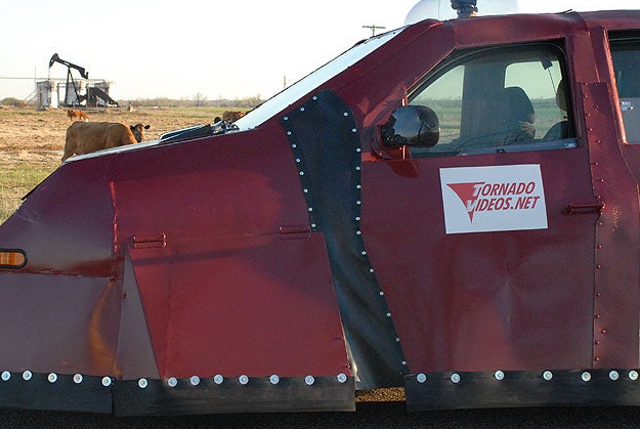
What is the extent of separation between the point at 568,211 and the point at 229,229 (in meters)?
1.46

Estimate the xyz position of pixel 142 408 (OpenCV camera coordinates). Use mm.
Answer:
(-727, 795, 3868)

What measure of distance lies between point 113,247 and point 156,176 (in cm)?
36

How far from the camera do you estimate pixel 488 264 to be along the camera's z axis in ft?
13.3

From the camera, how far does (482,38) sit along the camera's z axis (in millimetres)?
4275

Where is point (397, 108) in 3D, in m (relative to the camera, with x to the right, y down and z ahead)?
(0.33, -0.45, 4.03)

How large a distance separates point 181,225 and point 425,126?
1.10 meters

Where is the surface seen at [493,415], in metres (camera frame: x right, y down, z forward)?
(0.80, 0.93, 4.44)

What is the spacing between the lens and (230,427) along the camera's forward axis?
165 inches

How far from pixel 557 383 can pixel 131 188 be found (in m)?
2.00

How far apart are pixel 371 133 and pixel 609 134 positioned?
1.07 metres

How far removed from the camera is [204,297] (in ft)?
12.9

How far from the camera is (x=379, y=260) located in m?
4.02

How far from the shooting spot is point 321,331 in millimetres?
3947

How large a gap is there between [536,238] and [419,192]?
535 mm

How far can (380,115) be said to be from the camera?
4148 millimetres

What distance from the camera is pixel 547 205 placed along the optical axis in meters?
4.09

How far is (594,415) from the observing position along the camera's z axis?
4.47 m
